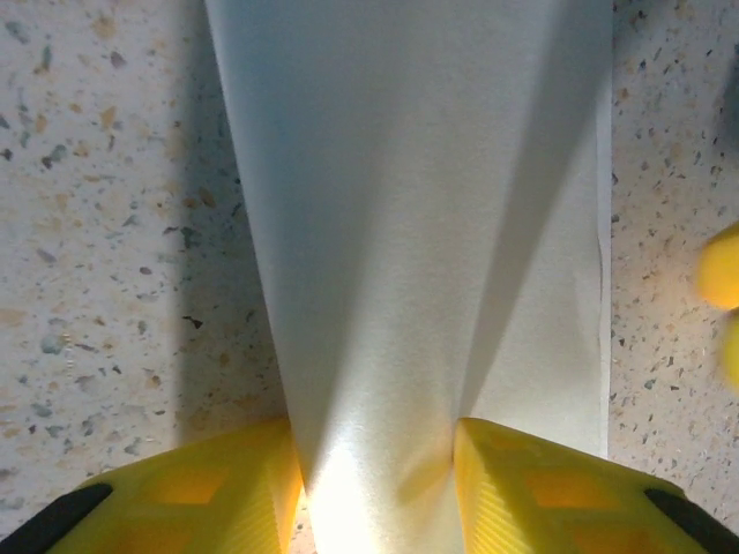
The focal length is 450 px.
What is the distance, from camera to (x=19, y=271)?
6.9cm

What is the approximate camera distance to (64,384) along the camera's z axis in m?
0.075

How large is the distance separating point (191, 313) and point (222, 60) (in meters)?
0.043

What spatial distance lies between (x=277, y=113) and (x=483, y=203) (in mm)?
47

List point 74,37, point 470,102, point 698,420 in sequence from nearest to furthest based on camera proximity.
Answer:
point 74,37 → point 470,102 → point 698,420

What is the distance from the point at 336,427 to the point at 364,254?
0.037 metres

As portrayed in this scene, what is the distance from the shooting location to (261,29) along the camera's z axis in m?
0.075

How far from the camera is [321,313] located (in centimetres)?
8.9

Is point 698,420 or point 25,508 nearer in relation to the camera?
point 25,508

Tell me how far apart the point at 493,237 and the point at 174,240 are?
2.59 inches

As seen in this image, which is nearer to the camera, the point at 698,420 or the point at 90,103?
the point at 90,103

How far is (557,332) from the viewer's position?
11.4cm

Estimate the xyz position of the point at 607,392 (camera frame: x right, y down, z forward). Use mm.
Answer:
(68, 33, 126)

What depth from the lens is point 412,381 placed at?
3.91 inches

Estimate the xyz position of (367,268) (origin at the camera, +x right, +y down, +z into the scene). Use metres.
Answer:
(0.000, -0.002, 0.091)

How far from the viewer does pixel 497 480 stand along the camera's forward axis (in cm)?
6.6

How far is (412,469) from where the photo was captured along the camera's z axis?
0.104 metres
